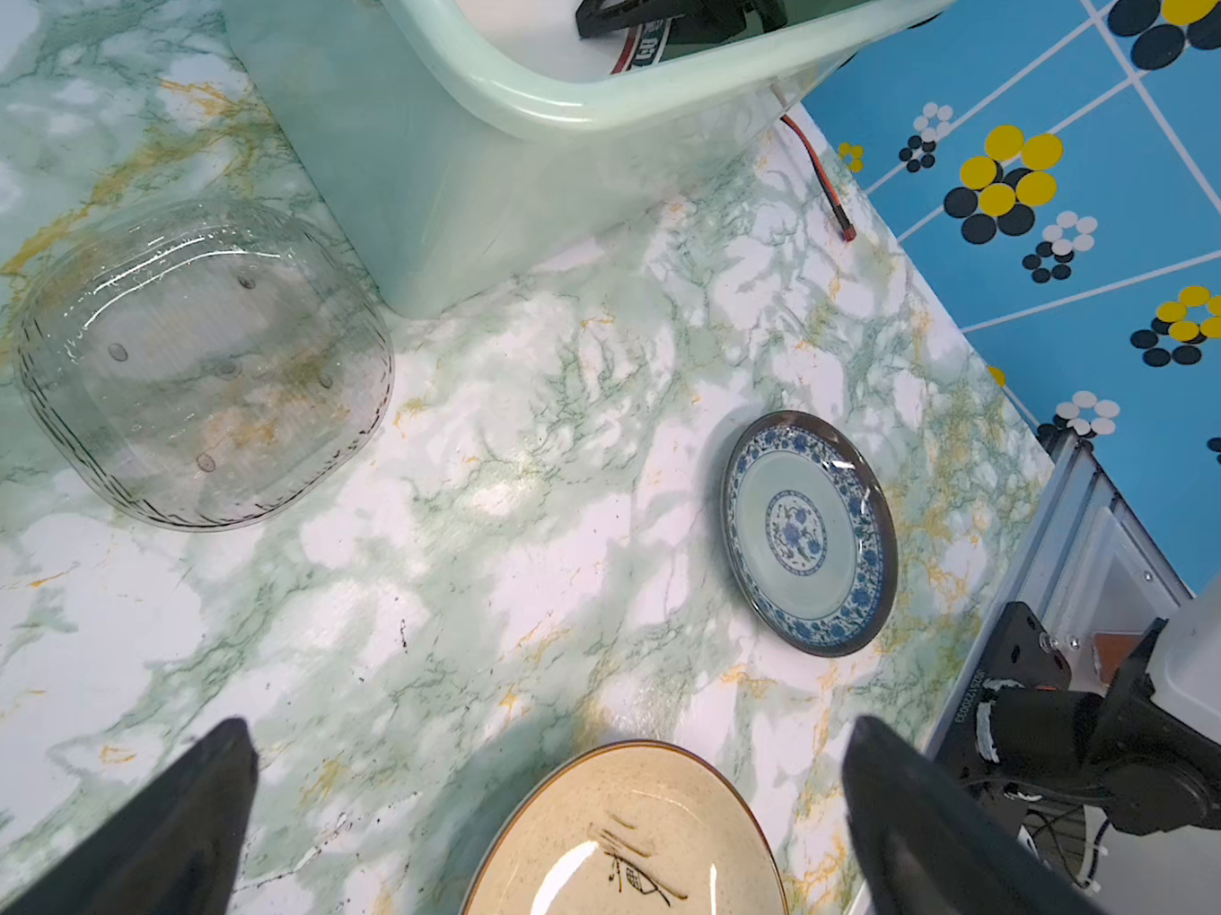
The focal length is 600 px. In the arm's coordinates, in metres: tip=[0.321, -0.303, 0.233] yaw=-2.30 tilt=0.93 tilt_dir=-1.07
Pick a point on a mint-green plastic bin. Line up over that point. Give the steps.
Mint-green plastic bin: at (476, 162)
Spot straight below the gripper: (345, 700)
Offset right in the picture ≈ 0.004 m
Offset up in the picture ≈ 0.167 m
Picture right, in the arm's axes = (cos(yaw), sin(yaw)) = (cos(-2.30), sin(-2.30)) = (-0.666, -0.746)
Picture up, in the arm's axes = (-sin(yaw), cos(yaw)) = (0.746, -0.666)
Move = offset right × picture right + offset up × picture up = 0.004 × (-0.666, -0.746) + 0.167 × (0.746, -0.666) = (0.122, -0.114) m
Goal = tip + move = (0.321, -0.303) + (0.122, -0.114) = (0.443, -0.417) m
Length of the move = √(0.122² + (-0.114)²) = 0.167 m
Lined up before the move (within 0.02 m)? 0.167 ≥ 0.02, so no
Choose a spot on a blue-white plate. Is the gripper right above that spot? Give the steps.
Blue-white plate: at (811, 544)
Spot straight below the gripper: (345, 700)
Offset right in the picture ≈ 0.302 m
Offset up in the picture ≈ 0.089 m
Picture right, in the arm's axes = (cos(yaw), sin(yaw)) = (cos(-2.30), sin(-2.30)) = (-0.666, -0.746)
Picture up, in the arm's axes = (-sin(yaw), cos(yaw)) = (0.746, -0.666)
Move = offset right × picture right + offset up × picture up = 0.302 × (-0.666, -0.746) + 0.089 × (0.746, -0.666) = (-0.135, -0.285) m
Goal = tip + move = (0.321, -0.303) + (-0.135, -0.285) = (0.186, -0.588) m
Length of the move = √((-0.135)² + (-0.285)²) = 0.315 m
Lined up (within 0.02 m)? 0.315 ≥ 0.02, so no
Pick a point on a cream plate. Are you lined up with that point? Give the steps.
Cream plate: at (626, 880)
Spot straight below the gripper: (345, 700)
Offset right in the picture ≈ 0.143 m
Offset up in the picture ≈ -0.079 m
Picture right, in the arm's axes = (cos(yaw), sin(yaw)) = (cos(-2.30), sin(-2.30)) = (-0.666, -0.746)
Picture up, in the arm's axes = (-sin(yaw), cos(yaw)) = (0.746, -0.666)
Move = offset right × picture right + offset up × picture up = 0.143 × (-0.666, -0.746) + (-0.079) × (0.746, -0.666) = (-0.154, -0.054) m
Goal = tip + move = (0.321, -0.303) + (-0.154, -0.054) = (0.167, -0.357) m
Length of the move = √((-0.154)² + (-0.054)²) = 0.163 m
Lined up (within 0.02 m)? 0.163 ≥ 0.02, so no
